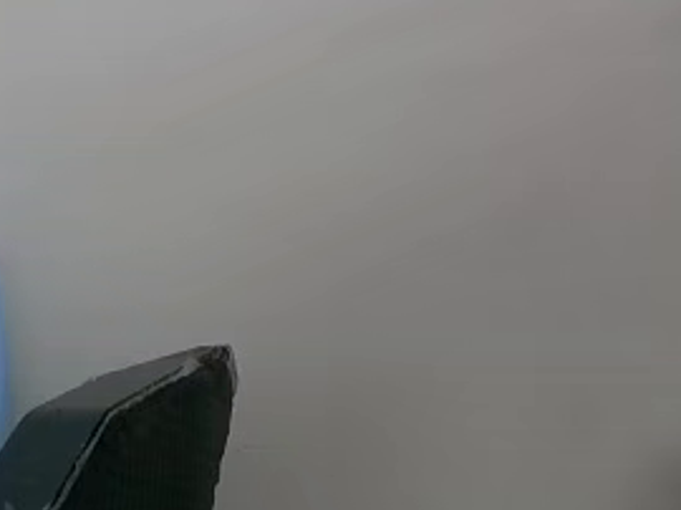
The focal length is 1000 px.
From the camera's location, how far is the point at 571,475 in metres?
0.130

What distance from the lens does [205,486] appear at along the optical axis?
0.096 m

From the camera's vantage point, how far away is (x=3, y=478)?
2.86 inches

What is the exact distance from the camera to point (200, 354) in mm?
101

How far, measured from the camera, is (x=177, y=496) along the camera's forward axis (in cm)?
8.7

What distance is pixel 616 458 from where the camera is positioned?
13.0 centimetres
